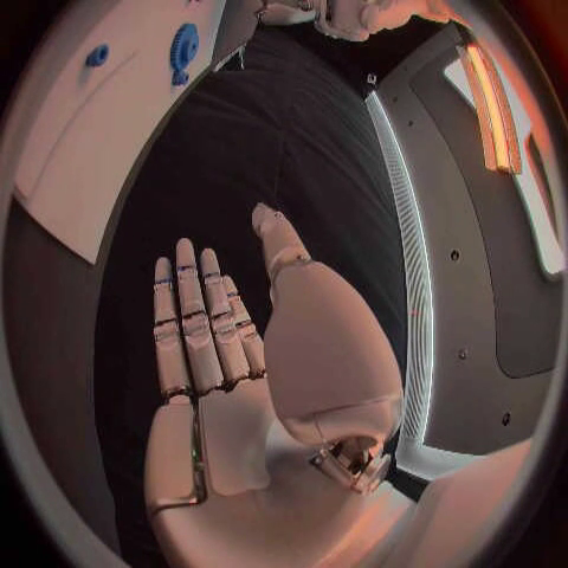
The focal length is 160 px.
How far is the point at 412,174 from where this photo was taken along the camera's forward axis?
123.7cm

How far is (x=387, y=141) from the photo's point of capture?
54.52 inches

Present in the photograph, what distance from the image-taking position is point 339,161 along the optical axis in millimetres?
884
